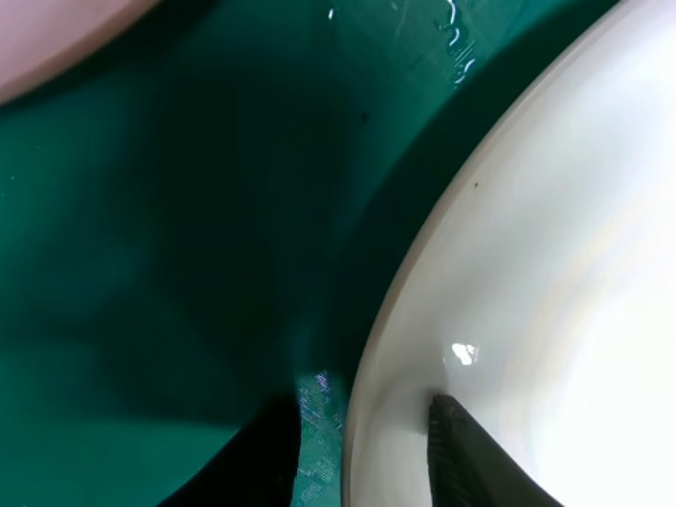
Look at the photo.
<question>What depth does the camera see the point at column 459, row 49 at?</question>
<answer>The depth of the point at column 459, row 49 is 0.07 m.</answer>
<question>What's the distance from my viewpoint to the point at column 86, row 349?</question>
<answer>The distance from the camera to the point at column 86, row 349 is 0.09 m.</answer>
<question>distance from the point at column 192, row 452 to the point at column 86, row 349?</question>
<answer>The real-world distance between the point at column 192, row 452 and the point at column 86, row 349 is approximately 0.03 m.</answer>
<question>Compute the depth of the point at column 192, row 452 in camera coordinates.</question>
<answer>The range from the camera to the point at column 192, row 452 is 0.10 m.</answer>
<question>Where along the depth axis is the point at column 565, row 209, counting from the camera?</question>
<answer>Relative to the camera, the point at column 565, row 209 sits at a depth of 0.08 m.</answer>
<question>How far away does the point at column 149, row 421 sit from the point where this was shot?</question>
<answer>The distance from the camera to the point at column 149, row 421 is 0.09 m.</answer>
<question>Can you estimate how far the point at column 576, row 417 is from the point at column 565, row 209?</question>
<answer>Measured in 3D, the distance from the point at column 565, row 209 to the point at column 576, row 417 is 0.05 m.</answer>
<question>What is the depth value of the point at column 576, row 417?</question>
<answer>The point at column 576, row 417 lies at roughly 0.10 m from the camera.</answer>
